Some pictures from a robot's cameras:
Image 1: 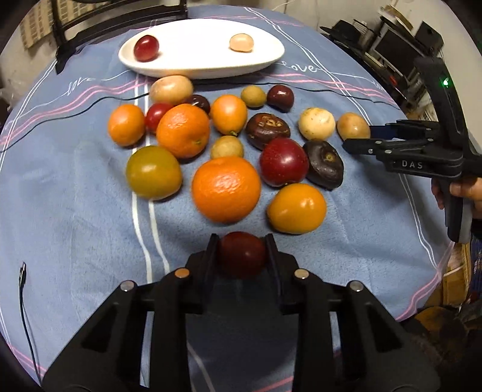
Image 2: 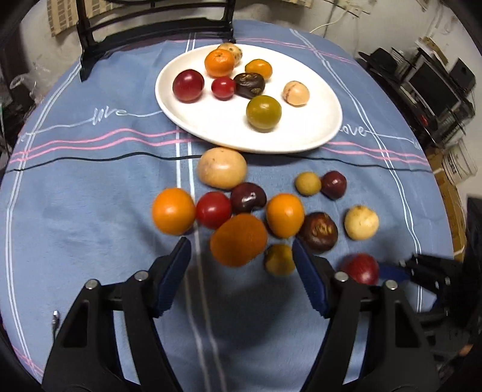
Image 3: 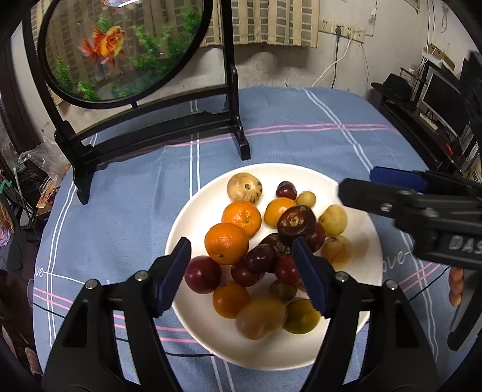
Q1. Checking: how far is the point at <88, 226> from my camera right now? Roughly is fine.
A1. 24 centimeters

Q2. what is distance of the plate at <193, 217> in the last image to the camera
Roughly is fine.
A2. 22 centimeters

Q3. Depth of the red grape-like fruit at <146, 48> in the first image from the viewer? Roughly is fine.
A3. 17 centimeters

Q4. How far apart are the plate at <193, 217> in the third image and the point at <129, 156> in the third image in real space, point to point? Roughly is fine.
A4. 23 centimeters

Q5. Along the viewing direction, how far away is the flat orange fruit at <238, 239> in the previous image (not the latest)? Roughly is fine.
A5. 12 centimeters

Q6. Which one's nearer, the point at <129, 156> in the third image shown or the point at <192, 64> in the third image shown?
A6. the point at <129, 156> in the third image shown

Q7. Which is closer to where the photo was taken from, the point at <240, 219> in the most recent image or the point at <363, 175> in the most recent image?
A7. the point at <240, 219> in the most recent image

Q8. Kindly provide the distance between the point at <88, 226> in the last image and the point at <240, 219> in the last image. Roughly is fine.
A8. 27 centimeters

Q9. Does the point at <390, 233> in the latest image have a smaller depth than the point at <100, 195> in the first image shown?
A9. nope

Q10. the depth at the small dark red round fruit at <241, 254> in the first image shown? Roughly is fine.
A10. 10 centimeters

